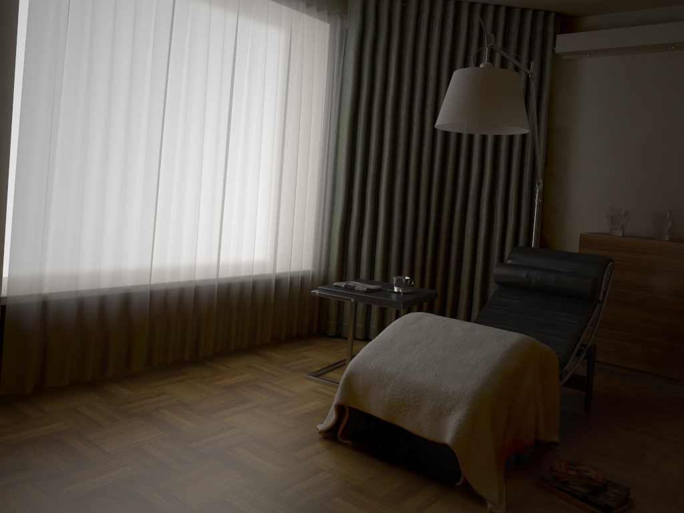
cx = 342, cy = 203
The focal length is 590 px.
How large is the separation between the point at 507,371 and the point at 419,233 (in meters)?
2.02

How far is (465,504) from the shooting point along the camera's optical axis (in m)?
2.07

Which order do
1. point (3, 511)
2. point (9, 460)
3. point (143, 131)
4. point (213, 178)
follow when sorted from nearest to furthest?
point (3, 511)
point (9, 460)
point (143, 131)
point (213, 178)

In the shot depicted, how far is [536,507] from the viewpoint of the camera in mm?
2088

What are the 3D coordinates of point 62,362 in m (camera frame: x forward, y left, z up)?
(2.79, 1.32, -0.75)

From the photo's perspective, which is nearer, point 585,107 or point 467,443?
point 467,443

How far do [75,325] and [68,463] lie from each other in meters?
0.83

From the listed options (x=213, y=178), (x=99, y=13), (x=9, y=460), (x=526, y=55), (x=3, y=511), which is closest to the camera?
(x=3, y=511)

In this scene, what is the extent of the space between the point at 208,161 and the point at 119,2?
0.96 meters

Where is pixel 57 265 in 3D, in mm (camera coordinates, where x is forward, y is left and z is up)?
(2756, 1331, -290)

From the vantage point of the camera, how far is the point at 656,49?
13.1ft

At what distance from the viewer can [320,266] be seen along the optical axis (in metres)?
4.17

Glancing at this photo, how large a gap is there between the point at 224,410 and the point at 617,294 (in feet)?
8.35

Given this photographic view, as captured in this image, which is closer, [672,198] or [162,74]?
[162,74]

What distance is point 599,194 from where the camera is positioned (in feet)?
14.0

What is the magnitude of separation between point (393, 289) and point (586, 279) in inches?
41.0

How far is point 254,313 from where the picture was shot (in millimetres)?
3765

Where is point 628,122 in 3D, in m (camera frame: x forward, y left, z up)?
(4.16, -2.02, 0.57)

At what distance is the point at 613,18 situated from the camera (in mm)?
4239

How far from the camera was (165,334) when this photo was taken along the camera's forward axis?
128 inches

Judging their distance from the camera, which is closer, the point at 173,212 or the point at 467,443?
the point at 467,443

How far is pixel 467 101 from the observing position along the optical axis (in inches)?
106

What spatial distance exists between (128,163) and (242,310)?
1.20 m
